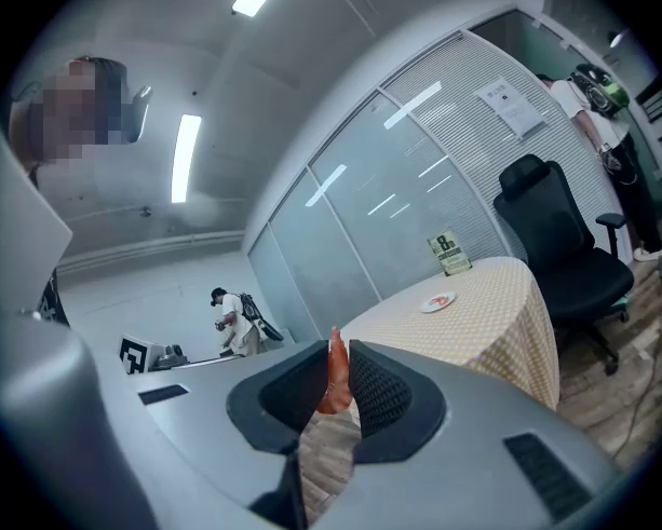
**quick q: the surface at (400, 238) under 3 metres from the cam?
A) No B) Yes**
B

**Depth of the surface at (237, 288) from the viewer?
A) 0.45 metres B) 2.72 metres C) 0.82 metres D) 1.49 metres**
B

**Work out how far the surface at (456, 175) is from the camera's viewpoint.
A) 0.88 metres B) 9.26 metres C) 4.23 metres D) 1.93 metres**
A

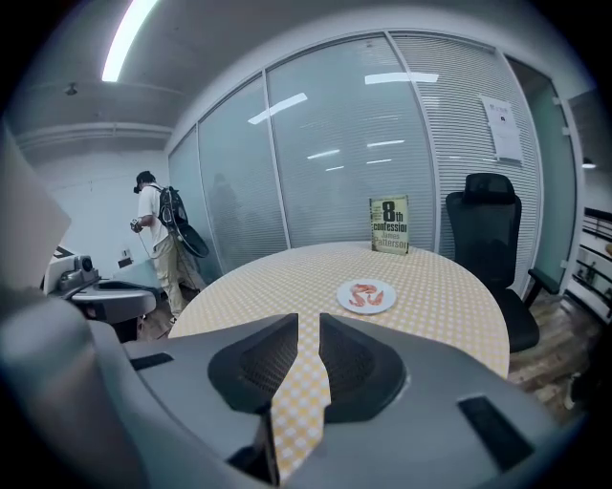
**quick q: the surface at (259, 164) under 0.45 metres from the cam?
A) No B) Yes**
A

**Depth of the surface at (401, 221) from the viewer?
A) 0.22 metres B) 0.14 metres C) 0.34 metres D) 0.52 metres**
D

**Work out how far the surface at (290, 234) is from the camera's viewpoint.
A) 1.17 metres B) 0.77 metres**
A

